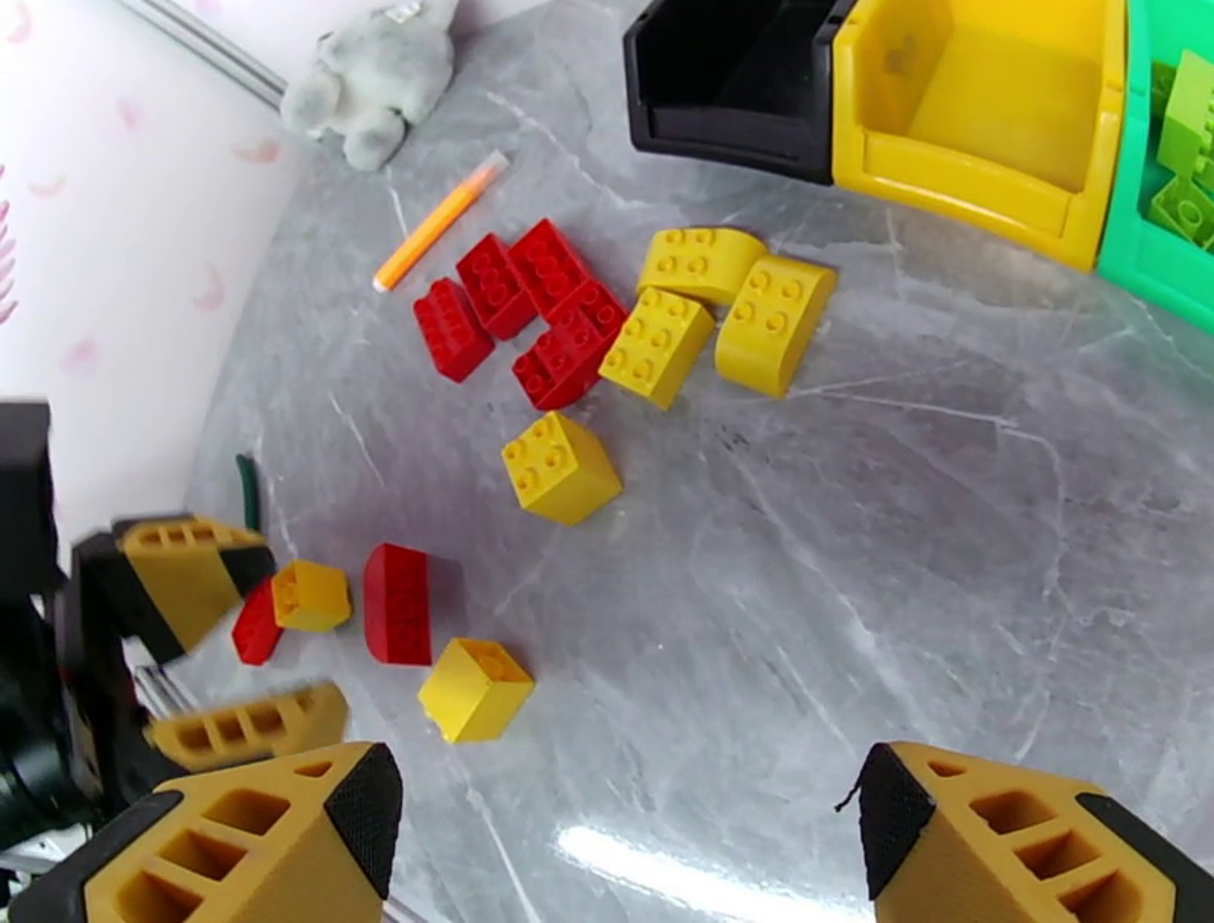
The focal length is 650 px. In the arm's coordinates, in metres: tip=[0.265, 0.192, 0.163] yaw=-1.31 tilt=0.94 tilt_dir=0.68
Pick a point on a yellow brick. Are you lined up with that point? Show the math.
Yellow brick: pixel (474, 689)
Going straight down, the gripper lands at: (831, 721)
Error right in the picture: about -0.146 m
Error up in the picture: about 0.014 m
Picture right, in the arm's axes = (cos(yaw), sin(yaw)) = (cos(-1.31), sin(-1.31)) = (0.258, -0.966)
Picture up, in the arm's axes = (-sin(yaw), cos(yaw)) = (0.966, 0.258)
Move = error right * picture right + error up * picture up = -0.146 * (0.258, -0.966) + 0.014 * (0.966, 0.258) = (-0.024, 0.145) m
Target = tip + move = (0.265, 0.192) + (-0.024, 0.145) = (0.241, 0.337) m
Distance to move = sqrt((-0.024)^2 + 0.145^2) = 0.147 m
Lined up (within 0.02 m)? 0.147 >= 0.02, so no
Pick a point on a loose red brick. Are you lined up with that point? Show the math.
Loose red brick: pixel (398, 601)
Going straight down, the gripper lands at: (831, 721)
Error right in the picture: about -0.210 m
Error up in the picture: about 0.058 m
Picture right, in the arm's axes = (cos(yaw), sin(yaw)) = (cos(-1.31), sin(-1.31)) = (0.258, -0.966)
Picture up, in the arm's axes = (-sin(yaw), cos(yaw)) = (0.966, 0.258)
Move = error right * picture right + error up * picture up = -0.210 * (0.258, -0.966) + 0.058 * (0.966, 0.258) = (0.002, 0.218) m
Target = tip + move = (0.265, 0.192) + (0.002, 0.218) = (0.267, 0.410) m
Distance to move = sqrt(0.002^2 + 0.218^2) = 0.218 m
Lined up (within 0.02 m)? 0.218 >= 0.02, so no
